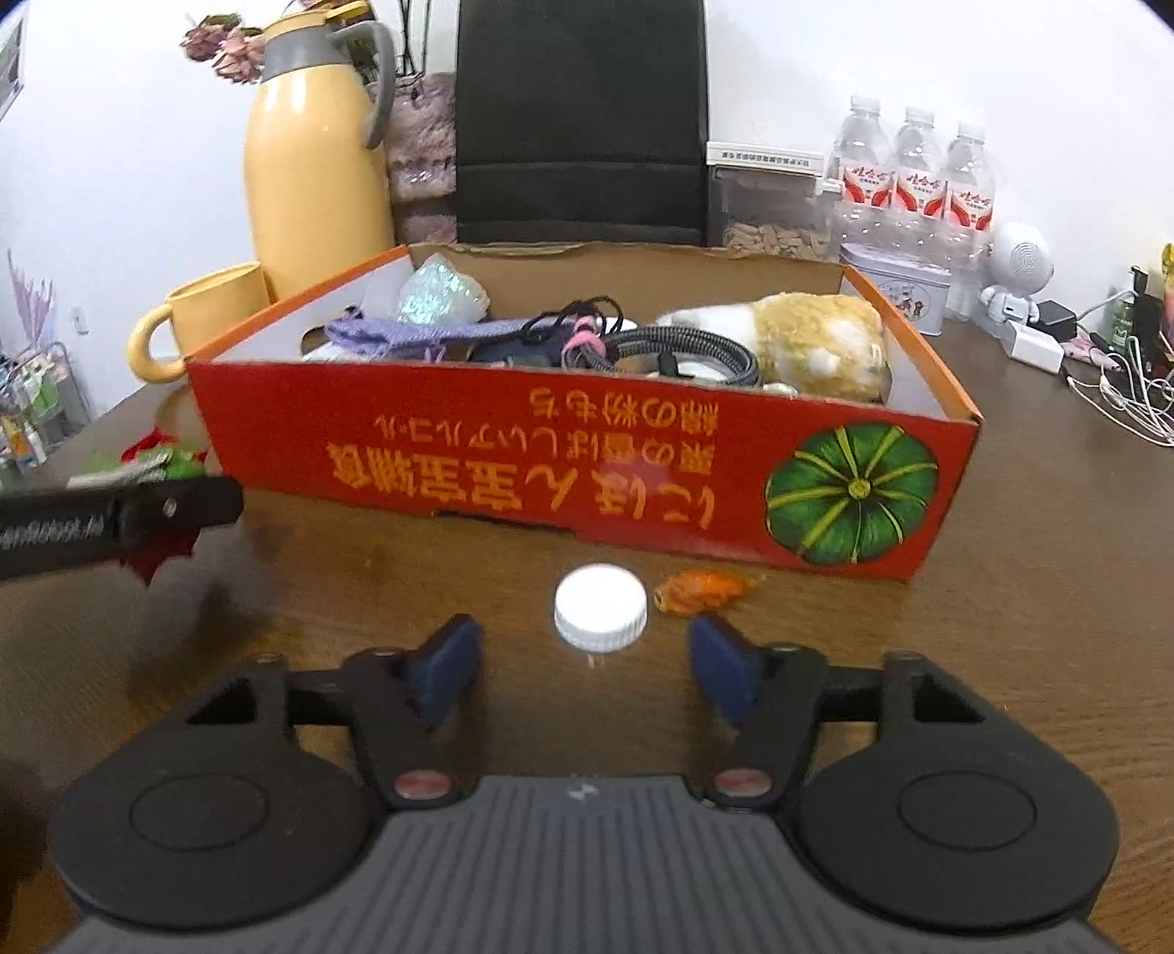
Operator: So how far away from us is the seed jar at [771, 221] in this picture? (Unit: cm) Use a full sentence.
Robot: From the lens, the seed jar at [771, 221] is about 43.3cm away.
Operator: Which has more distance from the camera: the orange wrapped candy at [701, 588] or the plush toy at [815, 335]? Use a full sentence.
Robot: Measured from the camera, the farther of the plush toy at [815, 335] and the orange wrapped candy at [701, 588] is the plush toy.
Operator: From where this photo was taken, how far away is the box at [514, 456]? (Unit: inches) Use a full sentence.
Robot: The camera sees the box at [514, 456] at a depth of 7.4in.
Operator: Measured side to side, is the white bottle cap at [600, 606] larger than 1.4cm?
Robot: Yes
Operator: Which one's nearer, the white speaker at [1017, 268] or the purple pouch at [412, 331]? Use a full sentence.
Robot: Looking at the white speaker at [1017, 268] and the purple pouch at [412, 331], what sits nearer the lens is the purple pouch.
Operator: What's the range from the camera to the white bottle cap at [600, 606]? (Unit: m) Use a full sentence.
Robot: In this image, the depth of the white bottle cap at [600, 606] is roughly 0.169m.
